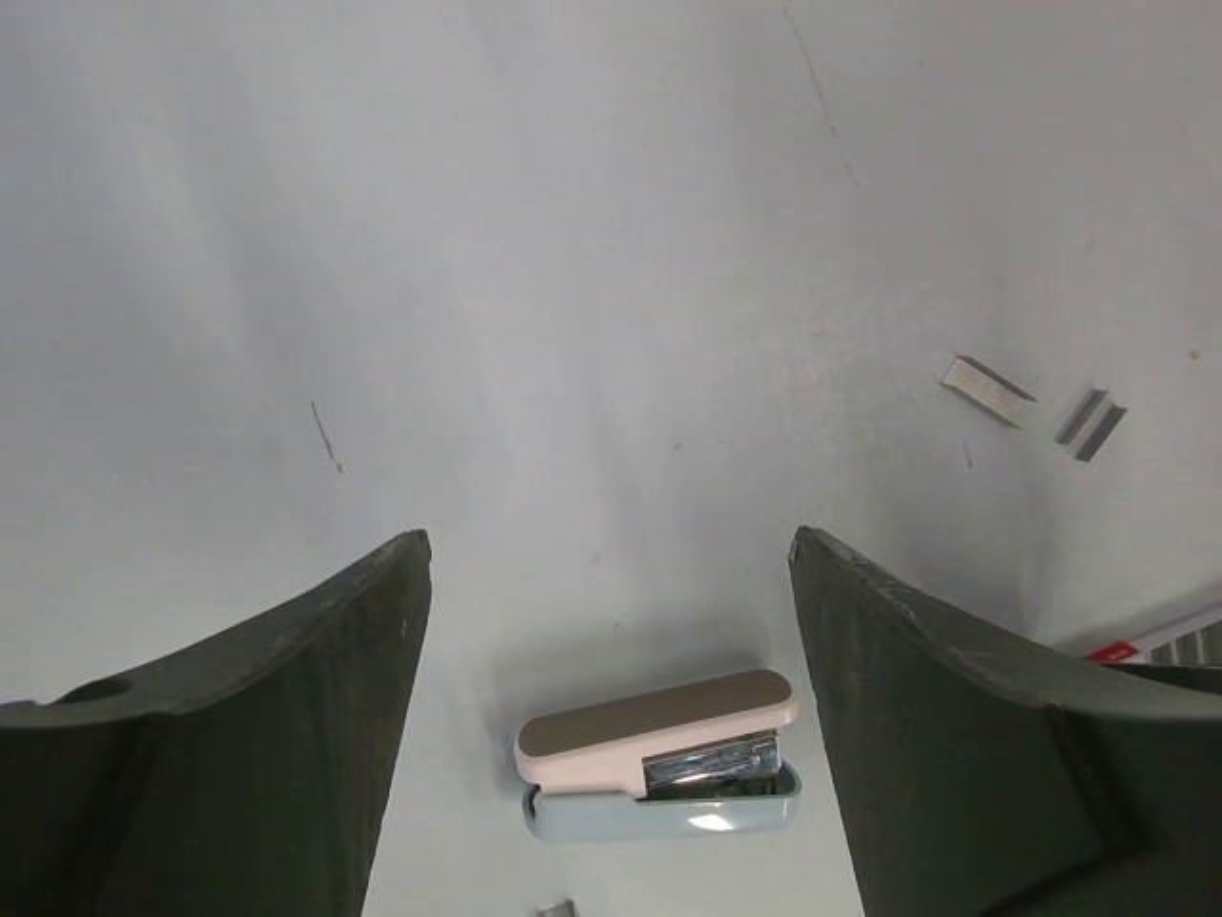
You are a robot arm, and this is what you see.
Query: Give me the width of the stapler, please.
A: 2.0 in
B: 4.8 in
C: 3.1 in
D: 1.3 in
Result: A
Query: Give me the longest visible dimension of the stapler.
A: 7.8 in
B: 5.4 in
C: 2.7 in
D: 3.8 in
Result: D
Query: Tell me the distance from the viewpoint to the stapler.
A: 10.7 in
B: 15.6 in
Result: A
